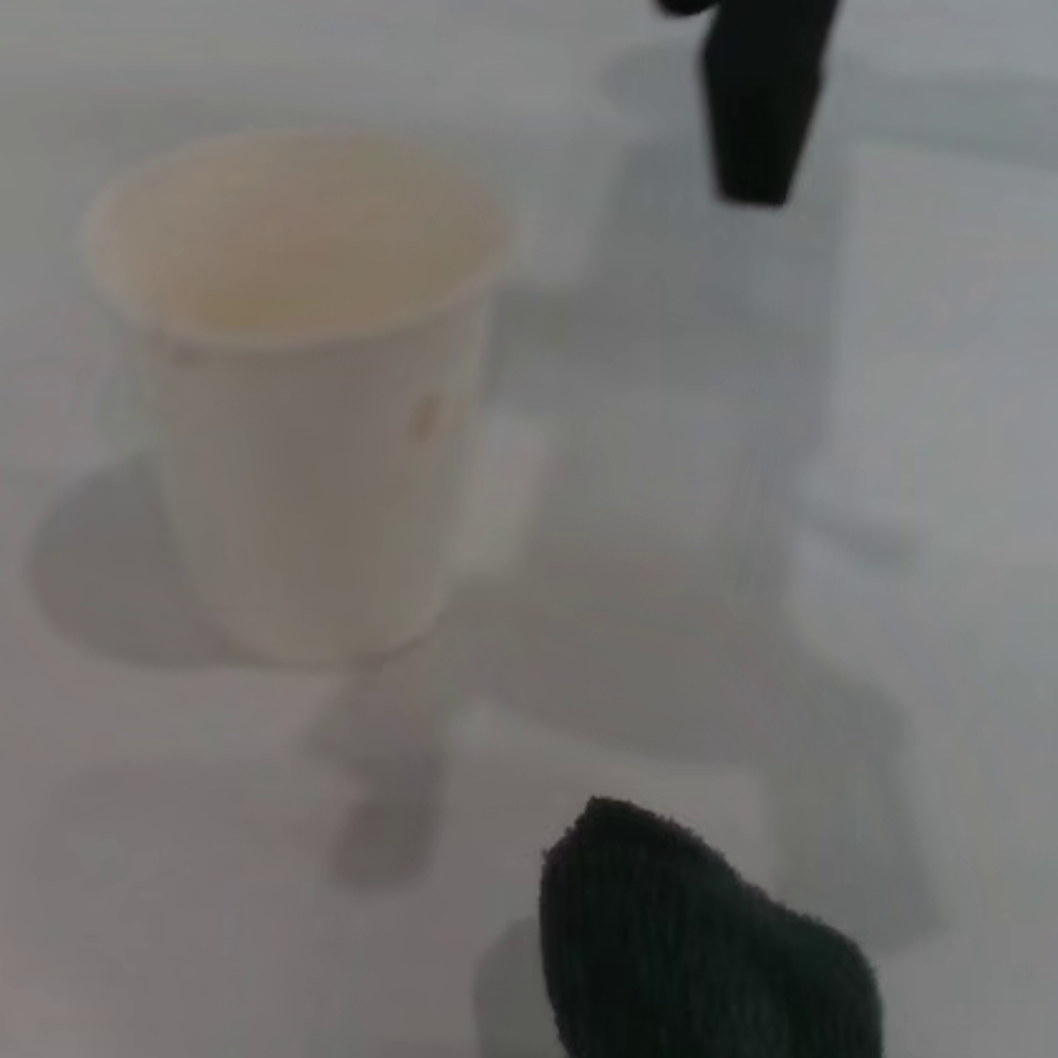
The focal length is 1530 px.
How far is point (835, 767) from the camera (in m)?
0.269
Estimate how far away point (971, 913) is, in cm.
24.7
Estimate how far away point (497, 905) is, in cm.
24.7
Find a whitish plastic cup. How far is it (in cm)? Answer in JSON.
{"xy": [311, 386], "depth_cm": 23.1}
